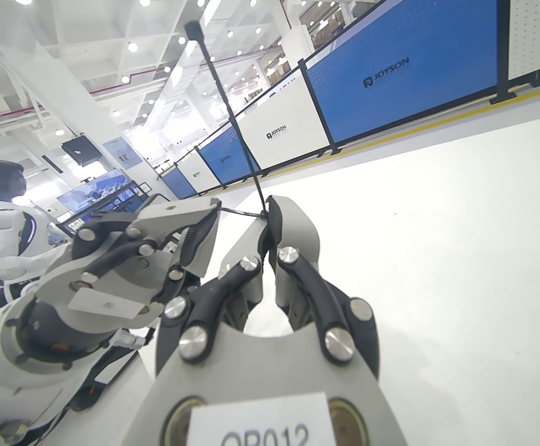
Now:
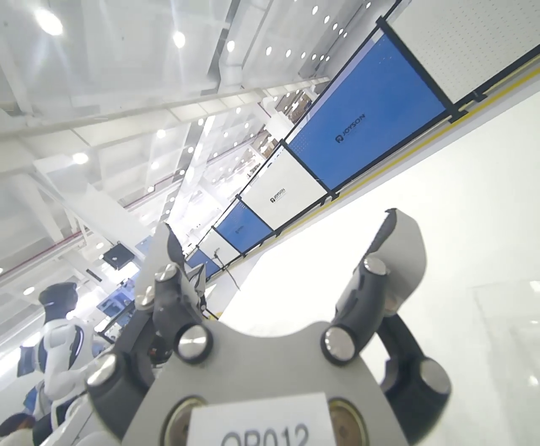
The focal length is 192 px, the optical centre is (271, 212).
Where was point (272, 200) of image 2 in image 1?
[269, 136]
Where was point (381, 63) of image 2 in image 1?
out of view
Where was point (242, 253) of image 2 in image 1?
[222, 184]
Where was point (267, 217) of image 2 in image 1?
[258, 153]
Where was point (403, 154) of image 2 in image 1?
[425, 124]
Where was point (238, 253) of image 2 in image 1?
[218, 183]
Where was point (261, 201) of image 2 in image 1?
[255, 134]
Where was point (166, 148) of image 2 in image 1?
[149, 26]
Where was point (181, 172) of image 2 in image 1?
[166, 69]
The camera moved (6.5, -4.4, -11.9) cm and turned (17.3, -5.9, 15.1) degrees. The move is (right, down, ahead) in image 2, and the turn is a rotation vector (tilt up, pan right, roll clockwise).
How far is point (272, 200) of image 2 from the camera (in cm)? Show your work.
In image 1: (269, 136)
Lens distortion: small
Corrected for the turn = (269, 136) rotated by (-17.3, 5.9, -15.1) degrees = (277, 197)
Disparity in x = 277 - 272 = 5 px, too small to triangulate
Depth by eye ≈ 302.7 cm
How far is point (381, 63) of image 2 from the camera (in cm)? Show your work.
In image 1: out of view, so can't triangulate
Depth by eye ≈ 170.3 cm
